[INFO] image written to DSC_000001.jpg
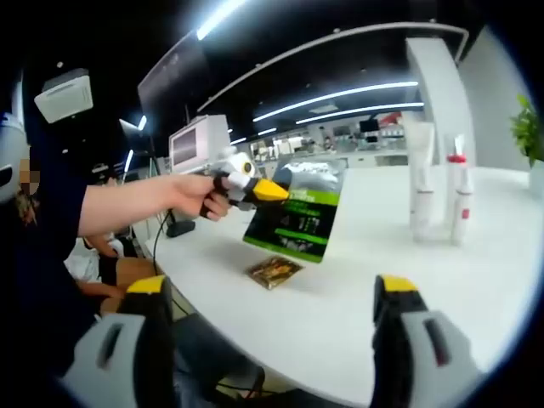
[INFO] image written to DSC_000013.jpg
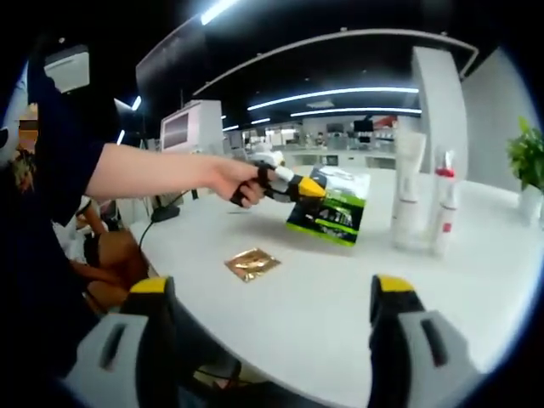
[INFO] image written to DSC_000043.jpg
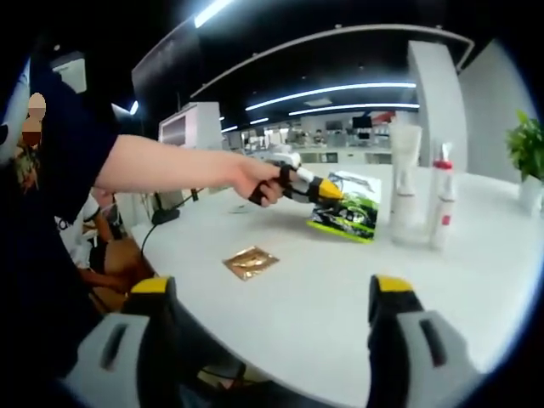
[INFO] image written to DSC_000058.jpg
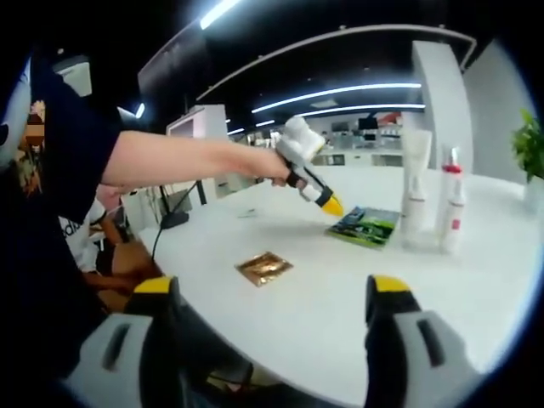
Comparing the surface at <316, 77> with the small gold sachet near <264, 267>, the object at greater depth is the surface at <316, 77>.
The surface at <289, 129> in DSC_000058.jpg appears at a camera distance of 28 centimetres.
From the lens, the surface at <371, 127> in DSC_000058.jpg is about 391 centimetres away.
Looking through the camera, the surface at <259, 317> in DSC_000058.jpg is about 16 centimetres away.
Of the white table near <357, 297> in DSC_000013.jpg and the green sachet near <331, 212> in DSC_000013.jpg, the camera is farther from the green sachet.
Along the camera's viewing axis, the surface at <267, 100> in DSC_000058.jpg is 440 centimetres out.
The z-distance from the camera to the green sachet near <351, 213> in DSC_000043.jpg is 29 centimetres.
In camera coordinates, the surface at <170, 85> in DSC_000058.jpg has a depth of 65 centimetres.
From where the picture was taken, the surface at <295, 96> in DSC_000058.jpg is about 419 centimetres away.
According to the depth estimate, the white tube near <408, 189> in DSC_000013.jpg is 20 centimetres from the camera.
